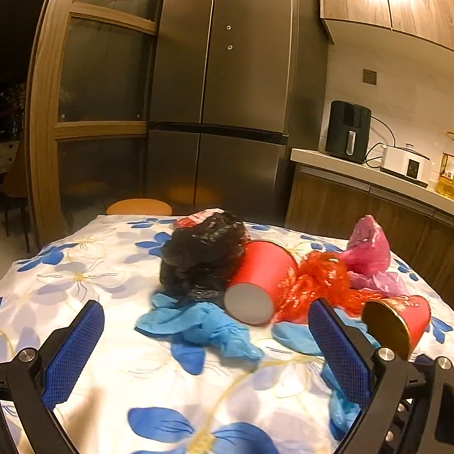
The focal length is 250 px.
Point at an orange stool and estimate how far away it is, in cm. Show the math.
Pixel: (139, 206)
Edge pixels: (109, 206), (171, 207)
Span in the image = sqrt((171 - 109)^2 + (207 - 206)^2) = 62 px
Physical span ≈ 28.9 cm
Depth = focal length * physical span / span in the image = 250 * 28.9 / 62 = 116.5 cm
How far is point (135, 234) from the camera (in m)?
0.42
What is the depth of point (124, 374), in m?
0.16
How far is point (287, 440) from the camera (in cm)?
11.7
